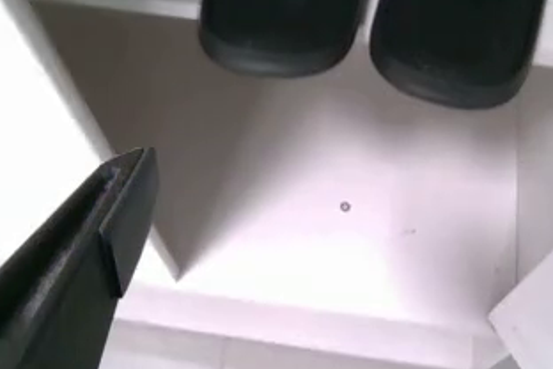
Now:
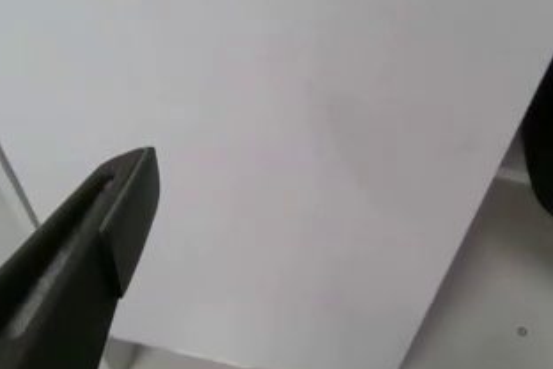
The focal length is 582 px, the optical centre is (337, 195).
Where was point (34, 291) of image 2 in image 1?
on the gripper
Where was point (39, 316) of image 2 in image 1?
on the gripper
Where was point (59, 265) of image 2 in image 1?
on the gripper
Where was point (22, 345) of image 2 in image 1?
on the gripper
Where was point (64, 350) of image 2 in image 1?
on the gripper
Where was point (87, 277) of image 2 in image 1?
on the gripper
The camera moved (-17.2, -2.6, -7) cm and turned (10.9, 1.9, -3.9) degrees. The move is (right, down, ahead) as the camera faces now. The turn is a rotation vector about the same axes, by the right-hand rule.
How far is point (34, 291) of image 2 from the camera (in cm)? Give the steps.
In image 1: it moves with the camera, so can't triangulate
Depth by eye ≈ 8.5 cm
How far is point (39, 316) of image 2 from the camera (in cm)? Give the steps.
In image 1: it moves with the camera, so can't triangulate
Depth by eye ≈ 7.9 cm
